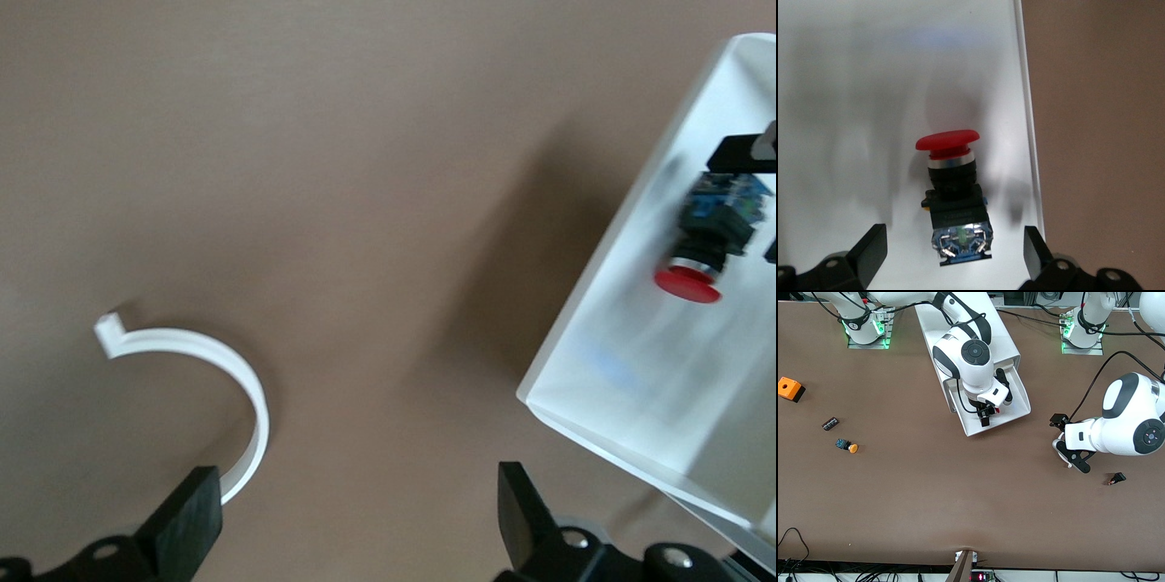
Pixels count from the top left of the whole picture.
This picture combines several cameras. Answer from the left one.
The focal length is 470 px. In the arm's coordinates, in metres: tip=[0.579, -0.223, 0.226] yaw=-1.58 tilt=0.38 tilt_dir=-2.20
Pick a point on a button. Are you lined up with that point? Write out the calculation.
Button: pixel (709, 232)
Spot straight below the gripper: (287, 292)
Gap right in the picture ~ 0.230 m
Gap up in the picture ~ 0.059 m
Picture right, in the arm's axes = (cos(yaw), sin(yaw)) = (cos(-1.58), sin(-1.58)) = (-0.009, -1.000)
Picture up, in the arm's axes = (-sin(yaw), cos(yaw)) = (1.000, -0.009)
Move = gap right * picture right + gap up * picture up = 0.230 * (-0.009, -1.000) + 0.059 * (1.000, -0.009) = (0.057, -0.231) m
Goal = tip + move = (0.579, -0.223) + (0.057, -0.231) = (0.636, -0.454) m
Distance to move = sqrt(0.057**2 + (-0.231)**2) = 0.238 m
Lined up (within 0.02 m)? 0.238 >= 0.02, so no
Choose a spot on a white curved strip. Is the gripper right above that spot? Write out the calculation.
White curved strip: pixel (246, 373)
Spot straight below the gripper: (287, 292)
Gap right in the picture ~ -0.038 m
Gap up in the picture ~ -0.057 m
Picture right, in the arm's axes = (cos(yaw), sin(yaw)) = (cos(-1.58), sin(-1.58)) = (-0.009, -1.000)
Picture up, in the arm's axes = (-sin(yaw), cos(yaw)) = (1.000, -0.009)
Move = gap right * picture right + gap up * picture up = -0.038 * (-0.009, -1.000) + (-0.057) * (1.000, -0.009) = (-0.057, 0.039) m
Goal = tip + move = (0.579, -0.223) + (-0.057, 0.039) = (0.522, -0.184) m
Distance to move = sqrt((-0.057)**2 + 0.039**2) = 0.069 m
Lined up (within 0.02 m)? 0.069 >= 0.02, so no
